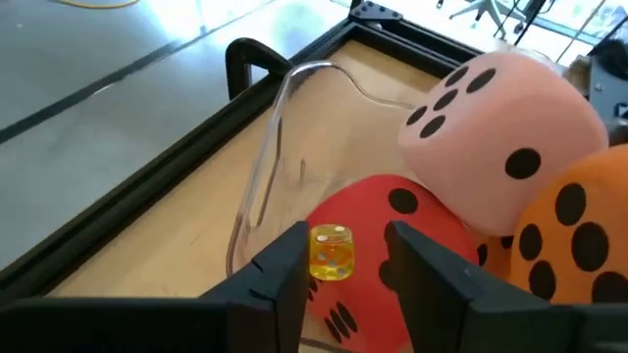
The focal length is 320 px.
[request] What planar nudge makes the fingers point straight at the small yellow die seen at (332, 252), in cm?
[reply] 0.5cm to the left, then 0.9cm down
[request] how far left or right do the fingers have to go to be in line with the container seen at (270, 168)
(Unit: cm)
[reply] 5.4cm to the left
[request] How close are the fingertips to the pink die seen at (500, 117), distance-wise, in cm?
[reply] 10.6cm
[request] How far is the container in front of your fingers, counting only the gripper's forward direction, in cm?
[reply] 18.1cm
